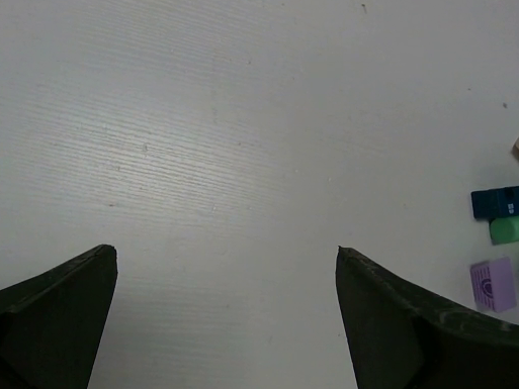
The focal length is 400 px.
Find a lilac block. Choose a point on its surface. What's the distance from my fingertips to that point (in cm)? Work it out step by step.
Where the fingertips would meet: pixel (223, 255), depth ≈ 14.9 cm
Lilac block: pixel (492, 277), depth ≈ 39.8 cm
Ahead = object depth − fingertip depth = 39.8 − 14.9 = 24.9 cm
Right of the fingertips ≈ 26.2 cm
Down from the fingertips ≈ 5.0 cm
Total distance = √(ahead² + right² + down²) = √(24.9² + 26.2² + 5.0²) = 36.5 cm
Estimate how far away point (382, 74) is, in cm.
39.2
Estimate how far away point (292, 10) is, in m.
0.361
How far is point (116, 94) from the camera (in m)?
0.307
